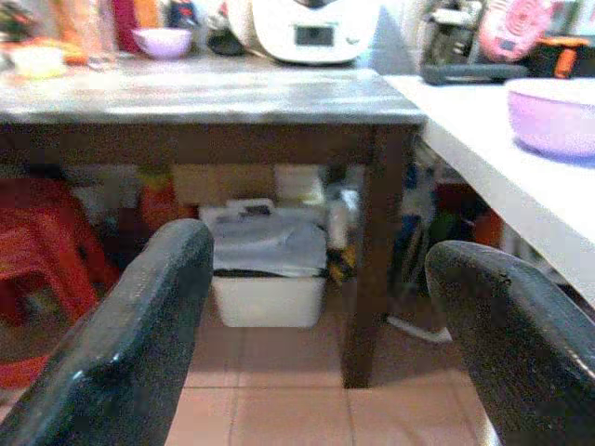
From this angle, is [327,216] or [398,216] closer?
[398,216]

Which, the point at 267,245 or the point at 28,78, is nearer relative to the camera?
the point at 28,78

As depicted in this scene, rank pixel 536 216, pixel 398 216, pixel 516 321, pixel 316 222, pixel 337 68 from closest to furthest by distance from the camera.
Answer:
pixel 516 321, pixel 536 216, pixel 398 216, pixel 337 68, pixel 316 222

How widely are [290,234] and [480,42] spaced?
63.8 cm

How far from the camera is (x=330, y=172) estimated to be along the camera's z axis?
1224mm

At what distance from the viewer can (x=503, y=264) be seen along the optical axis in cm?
8.0

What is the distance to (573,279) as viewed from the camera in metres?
0.281

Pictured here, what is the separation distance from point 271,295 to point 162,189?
483 mm

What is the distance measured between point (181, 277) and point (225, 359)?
101.1cm

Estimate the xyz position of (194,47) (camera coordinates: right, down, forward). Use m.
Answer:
(-0.303, -0.496, 1.069)

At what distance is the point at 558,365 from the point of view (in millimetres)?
60

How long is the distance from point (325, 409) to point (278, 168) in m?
0.662

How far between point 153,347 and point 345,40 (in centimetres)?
90.8

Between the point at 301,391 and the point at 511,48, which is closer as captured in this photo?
the point at 511,48

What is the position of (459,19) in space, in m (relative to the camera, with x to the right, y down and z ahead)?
(0.366, -0.470, 0.867)

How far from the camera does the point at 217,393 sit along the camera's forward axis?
921 millimetres

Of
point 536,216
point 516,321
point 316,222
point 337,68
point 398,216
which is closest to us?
point 516,321

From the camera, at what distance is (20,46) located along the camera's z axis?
882 millimetres

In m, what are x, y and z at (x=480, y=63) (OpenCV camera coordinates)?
(0.393, -0.349, 0.825)

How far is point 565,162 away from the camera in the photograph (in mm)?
391

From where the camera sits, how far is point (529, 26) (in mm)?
776

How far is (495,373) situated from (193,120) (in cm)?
53.4

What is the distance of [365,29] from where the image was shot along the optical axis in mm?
857
